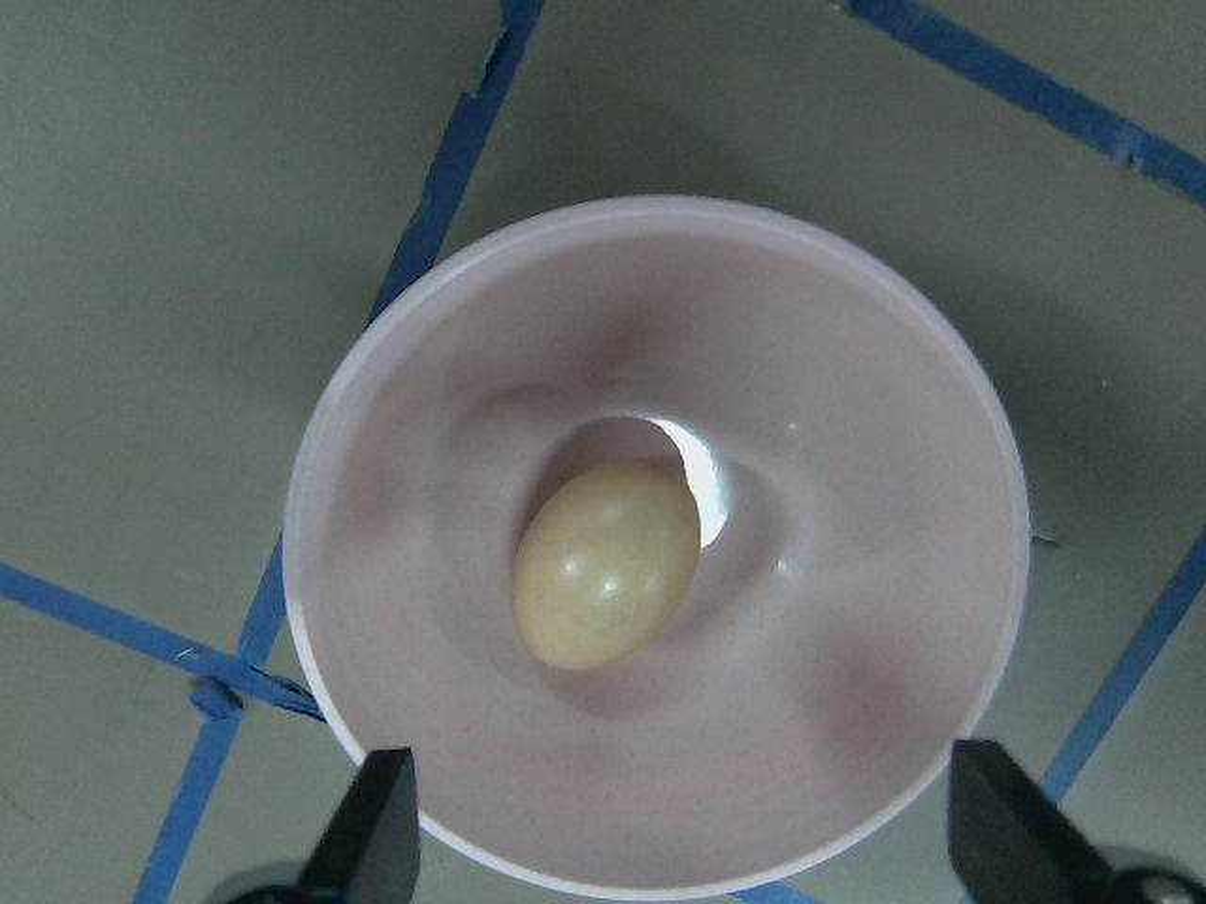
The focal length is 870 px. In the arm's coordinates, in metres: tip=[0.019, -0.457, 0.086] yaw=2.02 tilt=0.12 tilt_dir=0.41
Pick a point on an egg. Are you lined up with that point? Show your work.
Egg: at (609, 550)
Going straight down, the gripper lands at: (659, 634)
Error right in the picture ≈ -0.012 m
Error up in the picture ≈ 0.024 m
Picture right, in the arm's axes = (cos(yaw), sin(yaw)) = (cos(2.02), sin(2.02)) = (-0.434, 0.901)
Picture up, in the arm's axes = (-sin(yaw), cos(yaw)) = (-0.901, -0.434)
Move = error right × picture right + error up × picture up = -0.012 × (-0.434, 0.901) + 0.024 × (-0.901, -0.434) = (-0.016, -0.021) m
Goal = tip + move = (0.019, -0.457) + (-0.016, -0.021) = (0.003, -0.478) m
Distance to move = √((-0.016)² + (-0.021)²) = 0.026 m
Lined up (within 0.02 m)? 0.026 ≥ 0.02, so no
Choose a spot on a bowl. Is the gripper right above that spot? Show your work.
Bowl: at (839, 639)
Going straight down, the gripper lands at: (659, 634)
Error right in the picture ≈ 0.047 m
Error up in the picture ≈ -0.005 m
Picture right, in the arm's axes = (cos(yaw), sin(yaw)) = (cos(2.02), sin(2.02)) = (-0.434, 0.901)
Picture up, in the arm's axes = (-sin(yaw), cos(yaw)) = (-0.901, -0.434)
Move = error right × picture right + error up × picture up = 0.047 × (-0.434, 0.901) + (-0.005) × (-0.901, -0.434) = (-0.016, 0.045) m
Goal = tip + move = (0.019, -0.457) + (-0.016, 0.045) = (0.003, -0.412) m
Distance to move = √((-0.016)² + 0.045²) = 0.048 m
Lined up (within 0.02 m)? 0.048 ≥ 0.02, so no
